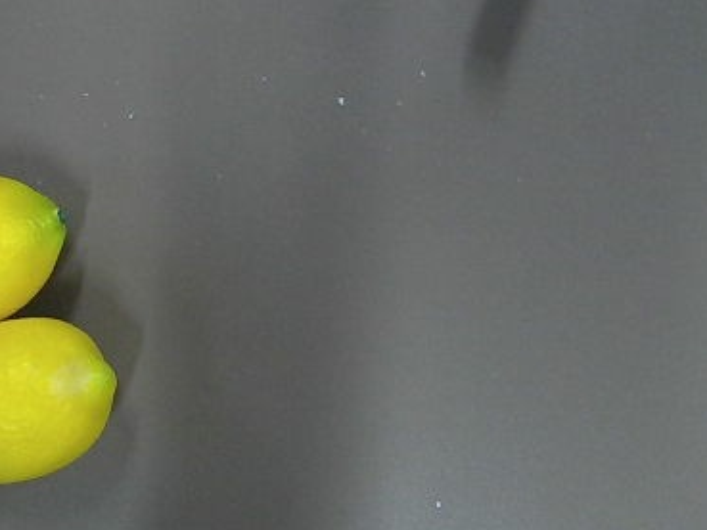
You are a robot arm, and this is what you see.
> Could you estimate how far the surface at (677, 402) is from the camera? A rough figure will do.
37 cm
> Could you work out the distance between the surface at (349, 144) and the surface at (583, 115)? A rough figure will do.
10 cm
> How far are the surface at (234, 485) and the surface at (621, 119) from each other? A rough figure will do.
23 cm
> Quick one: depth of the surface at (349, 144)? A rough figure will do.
38 cm
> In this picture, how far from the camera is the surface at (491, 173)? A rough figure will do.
38 cm
